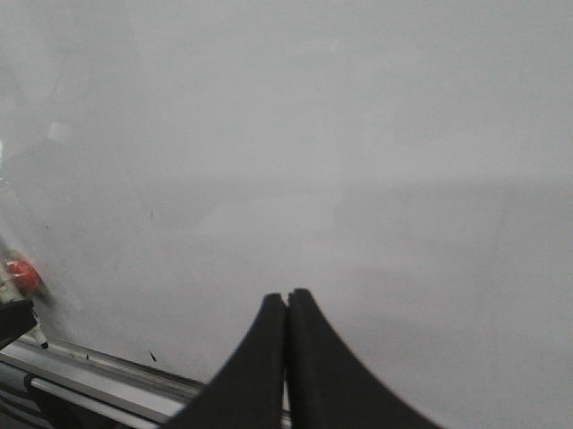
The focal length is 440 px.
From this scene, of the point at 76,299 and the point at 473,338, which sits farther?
the point at 76,299

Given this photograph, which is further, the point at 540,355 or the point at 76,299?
the point at 76,299

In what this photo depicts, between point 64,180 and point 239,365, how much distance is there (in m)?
0.220

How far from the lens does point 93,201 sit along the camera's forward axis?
0.838 ft

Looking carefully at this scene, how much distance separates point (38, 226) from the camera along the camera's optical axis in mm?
300

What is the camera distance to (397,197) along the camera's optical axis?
16.5 centimetres

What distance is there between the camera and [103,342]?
357 millimetres

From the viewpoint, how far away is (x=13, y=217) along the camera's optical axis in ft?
1.015

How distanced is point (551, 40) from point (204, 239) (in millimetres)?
171

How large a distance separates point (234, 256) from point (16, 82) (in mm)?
144

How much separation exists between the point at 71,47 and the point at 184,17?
6.8 cm

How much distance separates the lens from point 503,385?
192mm

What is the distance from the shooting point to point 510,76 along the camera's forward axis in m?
0.129

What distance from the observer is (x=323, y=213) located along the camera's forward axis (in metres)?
0.185

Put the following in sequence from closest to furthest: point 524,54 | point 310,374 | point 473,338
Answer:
point 310,374, point 524,54, point 473,338

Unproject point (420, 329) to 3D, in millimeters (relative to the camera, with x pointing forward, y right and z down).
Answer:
(196, 58, 55)

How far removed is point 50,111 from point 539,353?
25.3 centimetres

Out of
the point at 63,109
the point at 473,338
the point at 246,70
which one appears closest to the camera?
the point at 246,70

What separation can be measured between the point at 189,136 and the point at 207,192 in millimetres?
29

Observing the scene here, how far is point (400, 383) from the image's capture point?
22.2 centimetres

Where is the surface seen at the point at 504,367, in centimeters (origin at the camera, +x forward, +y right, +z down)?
(18.6, 9.0, 6.9)

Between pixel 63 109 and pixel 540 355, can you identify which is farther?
pixel 63 109

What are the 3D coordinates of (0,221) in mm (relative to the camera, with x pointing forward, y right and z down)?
(322, -210, 12)
